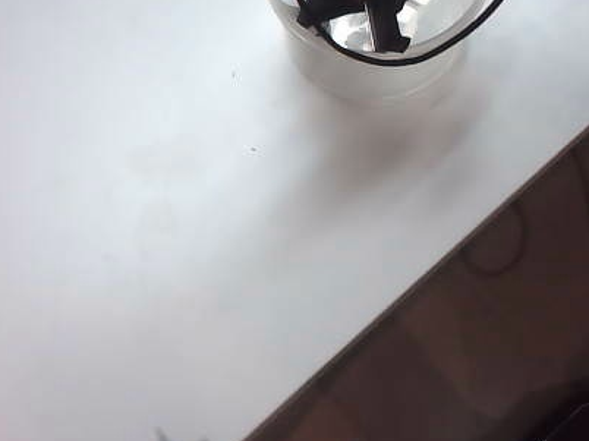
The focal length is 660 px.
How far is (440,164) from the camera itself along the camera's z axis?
46.9 cm

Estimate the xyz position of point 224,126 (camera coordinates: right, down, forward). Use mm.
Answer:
(-51, -69, 496)

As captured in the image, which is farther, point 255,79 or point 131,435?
point 255,79

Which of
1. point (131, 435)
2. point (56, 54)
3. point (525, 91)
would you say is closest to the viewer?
point (131, 435)

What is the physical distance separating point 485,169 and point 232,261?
0.190 meters

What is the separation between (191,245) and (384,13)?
20.7 cm

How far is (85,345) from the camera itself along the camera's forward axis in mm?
453

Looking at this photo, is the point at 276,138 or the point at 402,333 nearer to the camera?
the point at 276,138

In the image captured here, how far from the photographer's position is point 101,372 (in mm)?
446

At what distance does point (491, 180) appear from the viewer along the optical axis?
46.2 centimetres

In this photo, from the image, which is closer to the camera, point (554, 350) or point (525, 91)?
point (525, 91)

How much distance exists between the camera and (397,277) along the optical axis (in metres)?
0.446

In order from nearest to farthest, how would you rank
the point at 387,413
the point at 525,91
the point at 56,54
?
the point at 525,91 < the point at 56,54 < the point at 387,413

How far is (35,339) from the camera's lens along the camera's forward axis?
45.8 centimetres

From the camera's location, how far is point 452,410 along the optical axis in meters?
1.098

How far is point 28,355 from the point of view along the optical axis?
455mm

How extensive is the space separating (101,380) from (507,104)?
1.115 feet

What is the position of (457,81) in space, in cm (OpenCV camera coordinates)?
(12.3, -10.5, 48.9)

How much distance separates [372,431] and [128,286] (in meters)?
0.747

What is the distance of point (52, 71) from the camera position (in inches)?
20.66

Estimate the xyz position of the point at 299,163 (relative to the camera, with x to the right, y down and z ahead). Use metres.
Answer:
(0.004, -0.041, 0.480)

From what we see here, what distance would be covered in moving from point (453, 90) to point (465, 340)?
2.403 feet

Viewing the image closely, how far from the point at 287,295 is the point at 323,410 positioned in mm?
722
